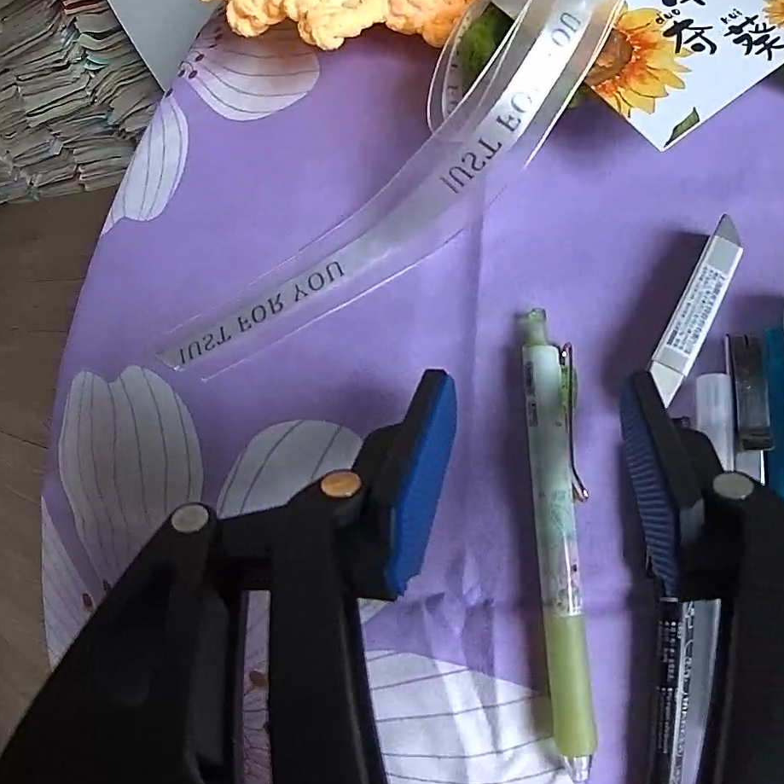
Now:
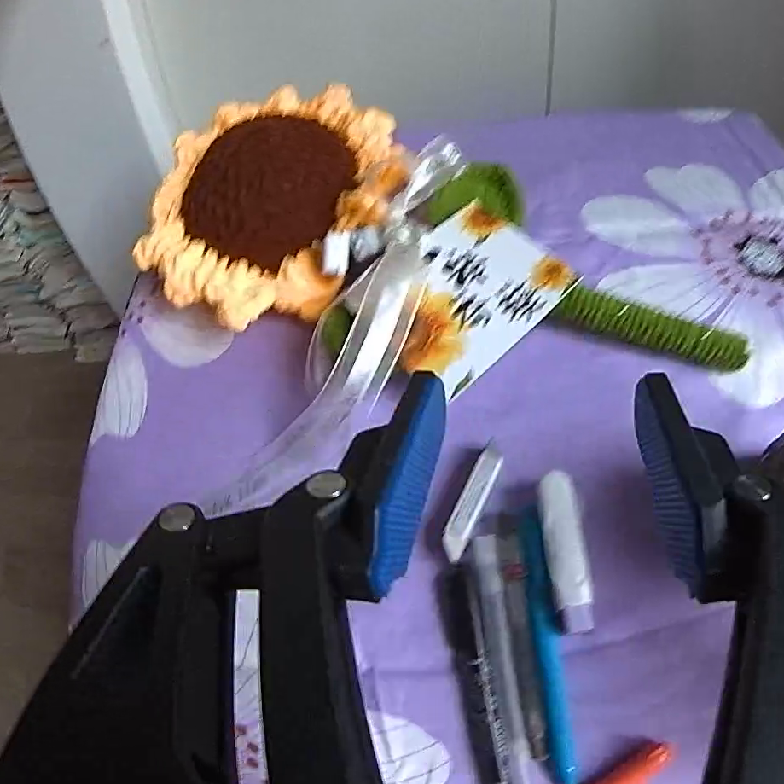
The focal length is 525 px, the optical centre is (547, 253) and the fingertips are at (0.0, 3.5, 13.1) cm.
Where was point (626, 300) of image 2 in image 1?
out of view
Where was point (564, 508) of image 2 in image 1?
out of view
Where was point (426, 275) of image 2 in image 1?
out of view
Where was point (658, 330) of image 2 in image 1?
out of view
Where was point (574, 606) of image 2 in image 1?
out of view
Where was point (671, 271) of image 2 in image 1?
out of view
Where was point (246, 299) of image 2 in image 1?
[343, 9]
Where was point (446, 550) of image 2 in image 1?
[657, 390]
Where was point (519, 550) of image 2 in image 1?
[763, 405]
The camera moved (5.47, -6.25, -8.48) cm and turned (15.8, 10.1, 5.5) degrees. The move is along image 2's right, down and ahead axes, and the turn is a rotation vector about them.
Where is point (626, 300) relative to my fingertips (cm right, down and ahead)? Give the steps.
In image 1: out of view, so can't triangulate
Depth by eye ≈ 29.9 cm
Right of the camera = (x - centre x) · depth / focal length = (626 - 547) · 29.9 / 525 = 4.5 cm
Down from the camera = (y - centre y) · depth / focal length = (300 - 253) · 29.9 / 525 = 2.7 cm
Offset = (right, down, depth) - fingertips = (4.5, 2.7, 29.9) - (0.0, 3.5, 13.1) = (4.5, -0.8, 16.8) cm
Is that point where the fingertips would close? no
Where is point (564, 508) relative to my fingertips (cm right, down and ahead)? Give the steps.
In image 1: out of view, so can't triangulate
Depth by eye ≈ 21.2 cm
Right of the camera ≈ 0.8 cm
Down from the camera ≈ 11.2 cm
Offset = (right, down, depth) - fingertips = (0.8, 11.2, 21.2) - (0.0, 3.5, 13.1) = (0.8, 7.7, 8.1) cm
Is that point where the fingertips would close? no
